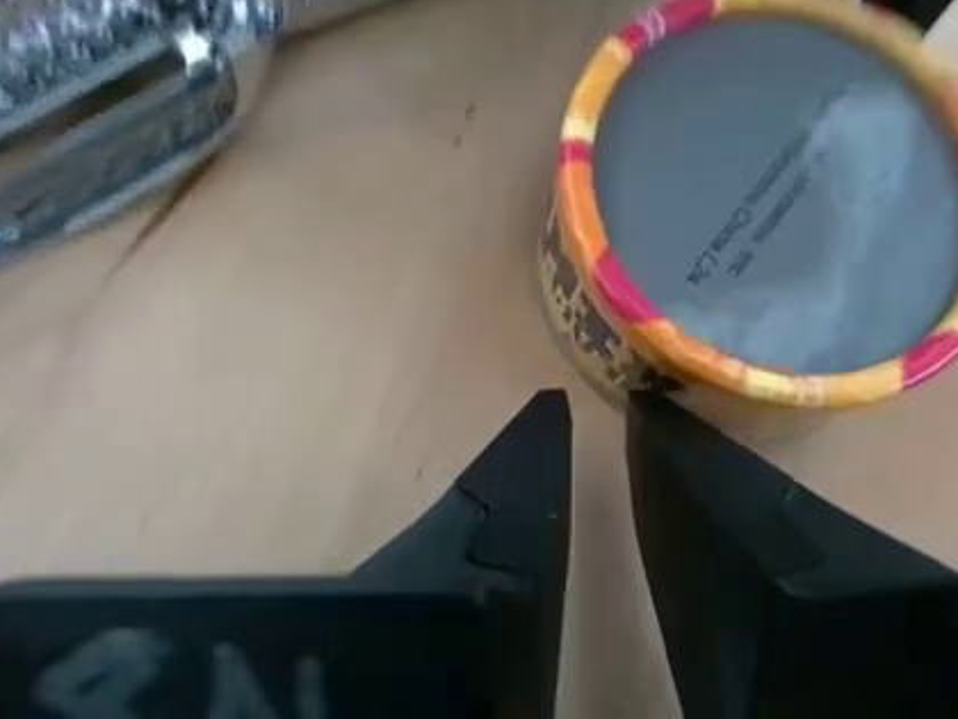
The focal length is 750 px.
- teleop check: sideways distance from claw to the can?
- Right: 0.8in
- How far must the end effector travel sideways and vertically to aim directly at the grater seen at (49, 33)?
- Left: 3.2in, up: 2.2in
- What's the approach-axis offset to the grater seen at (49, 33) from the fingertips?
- 0.6in
